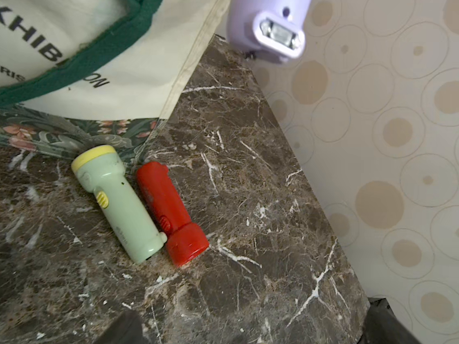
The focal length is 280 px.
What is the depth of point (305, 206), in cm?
59.3
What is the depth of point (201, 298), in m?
0.334
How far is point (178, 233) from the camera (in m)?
0.313
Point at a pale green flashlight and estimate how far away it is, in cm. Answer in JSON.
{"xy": [99, 168], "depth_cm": 28.2}
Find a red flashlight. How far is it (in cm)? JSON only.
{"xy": [186, 243], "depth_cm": 31.0}
